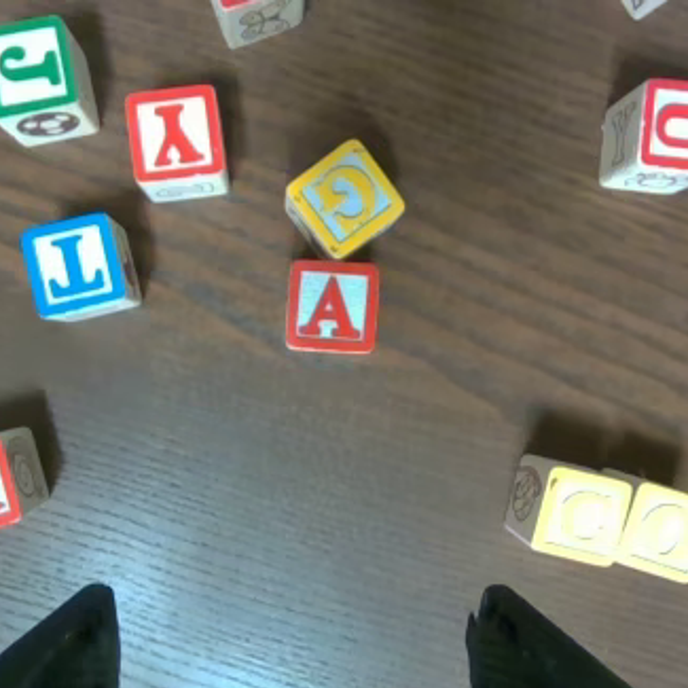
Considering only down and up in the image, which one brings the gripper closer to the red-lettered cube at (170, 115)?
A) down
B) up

B

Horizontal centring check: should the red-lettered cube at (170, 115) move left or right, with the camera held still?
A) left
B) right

B

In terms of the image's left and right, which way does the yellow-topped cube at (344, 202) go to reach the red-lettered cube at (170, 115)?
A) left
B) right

A

